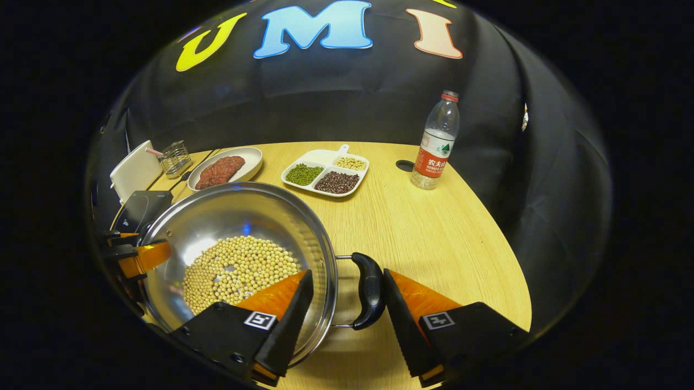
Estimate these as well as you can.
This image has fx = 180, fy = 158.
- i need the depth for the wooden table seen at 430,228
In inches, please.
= 10.1
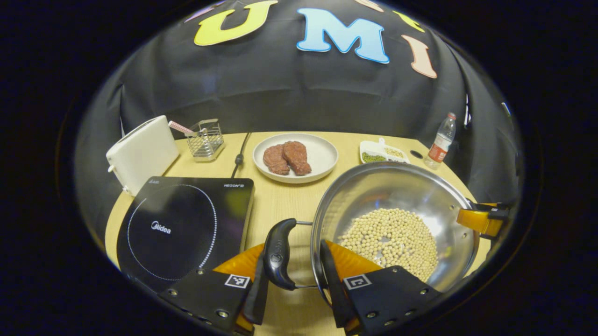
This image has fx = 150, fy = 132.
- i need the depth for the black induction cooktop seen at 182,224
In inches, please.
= 6.1
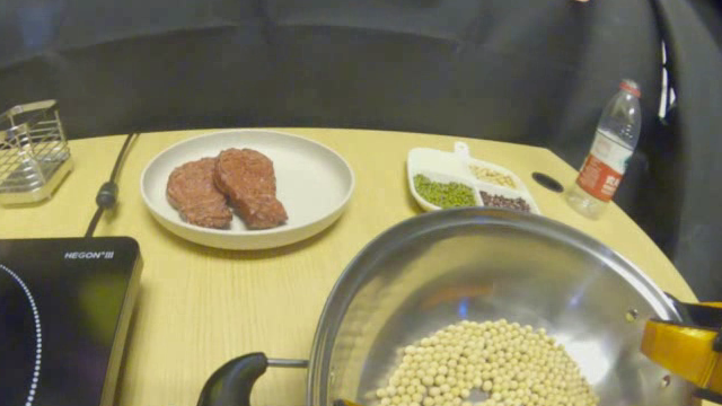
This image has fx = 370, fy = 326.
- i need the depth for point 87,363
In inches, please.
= 4.6
